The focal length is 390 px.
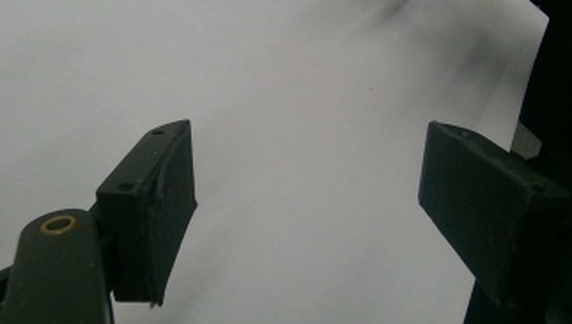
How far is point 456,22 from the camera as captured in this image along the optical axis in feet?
1.23

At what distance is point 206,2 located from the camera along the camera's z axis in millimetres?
237

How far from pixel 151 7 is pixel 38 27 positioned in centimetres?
6.2

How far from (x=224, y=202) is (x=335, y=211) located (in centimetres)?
6.1

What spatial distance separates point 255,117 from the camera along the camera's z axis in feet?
0.69

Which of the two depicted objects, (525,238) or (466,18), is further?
(466,18)

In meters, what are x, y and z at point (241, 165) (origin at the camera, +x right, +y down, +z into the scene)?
(-0.023, 0.002, 0.193)

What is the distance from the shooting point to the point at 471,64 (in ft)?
1.15

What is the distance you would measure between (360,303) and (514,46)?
0.35 m

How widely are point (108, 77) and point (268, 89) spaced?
0.288 ft

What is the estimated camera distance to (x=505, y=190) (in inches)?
3.04

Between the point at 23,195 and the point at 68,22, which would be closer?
the point at 23,195

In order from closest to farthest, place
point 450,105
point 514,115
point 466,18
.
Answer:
1. point 450,105
2. point 514,115
3. point 466,18

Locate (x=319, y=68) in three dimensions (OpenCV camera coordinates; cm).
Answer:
(2.2, -6.3, 25.6)

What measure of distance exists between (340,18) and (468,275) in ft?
0.65

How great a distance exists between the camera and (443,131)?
99 millimetres

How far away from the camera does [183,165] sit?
9.5 cm

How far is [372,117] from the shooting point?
10.04 inches

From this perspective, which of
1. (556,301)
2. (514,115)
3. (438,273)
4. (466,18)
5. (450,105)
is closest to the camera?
(556,301)

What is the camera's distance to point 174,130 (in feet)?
0.31

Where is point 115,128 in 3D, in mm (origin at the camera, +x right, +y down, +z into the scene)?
(-78, -16, 173)

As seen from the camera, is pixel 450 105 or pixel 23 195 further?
pixel 450 105

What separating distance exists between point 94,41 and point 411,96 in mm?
214
